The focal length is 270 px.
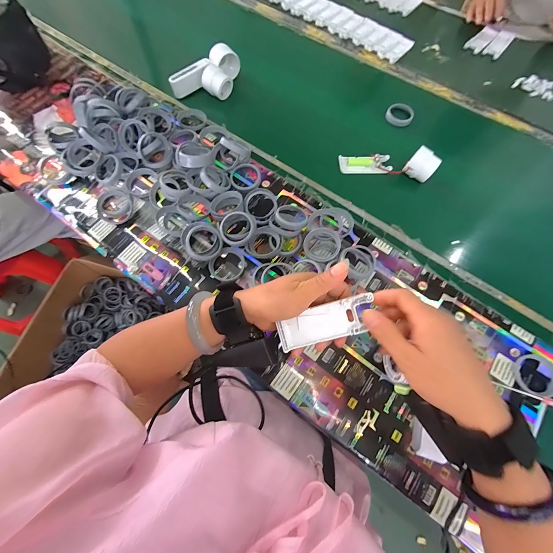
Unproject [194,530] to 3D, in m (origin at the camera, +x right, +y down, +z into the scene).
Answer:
(-0.055, 0.169, 0.180)

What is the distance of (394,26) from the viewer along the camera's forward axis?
28.68 inches

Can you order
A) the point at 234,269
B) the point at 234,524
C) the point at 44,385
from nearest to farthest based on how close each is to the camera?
the point at 234,524
the point at 44,385
the point at 234,269

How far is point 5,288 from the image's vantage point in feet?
4.07

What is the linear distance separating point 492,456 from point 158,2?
163.4 centimetres

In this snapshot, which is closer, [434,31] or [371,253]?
[371,253]

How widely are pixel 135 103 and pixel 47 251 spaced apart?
104.0cm

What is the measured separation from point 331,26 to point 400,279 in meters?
0.72

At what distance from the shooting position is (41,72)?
0.62 meters

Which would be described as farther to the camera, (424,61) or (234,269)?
(424,61)

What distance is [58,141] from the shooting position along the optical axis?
1.778 feet

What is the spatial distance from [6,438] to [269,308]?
8.97 inches

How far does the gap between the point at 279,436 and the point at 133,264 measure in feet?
1.18

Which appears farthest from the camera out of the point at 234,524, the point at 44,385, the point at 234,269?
the point at 234,269

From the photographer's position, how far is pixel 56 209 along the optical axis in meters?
0.50

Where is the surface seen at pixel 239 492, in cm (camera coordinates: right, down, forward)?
(-3.2, 18.8, 23.4)

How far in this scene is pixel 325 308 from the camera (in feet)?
0.96

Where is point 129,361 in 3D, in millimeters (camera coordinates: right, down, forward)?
(-160, 92, 292)

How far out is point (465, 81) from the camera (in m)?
0.67

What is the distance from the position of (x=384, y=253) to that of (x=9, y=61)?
2.798ft

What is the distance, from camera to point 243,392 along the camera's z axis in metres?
0.44

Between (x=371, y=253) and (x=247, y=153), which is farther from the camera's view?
(x=247, y=153)

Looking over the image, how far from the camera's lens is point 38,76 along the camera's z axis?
617 mm
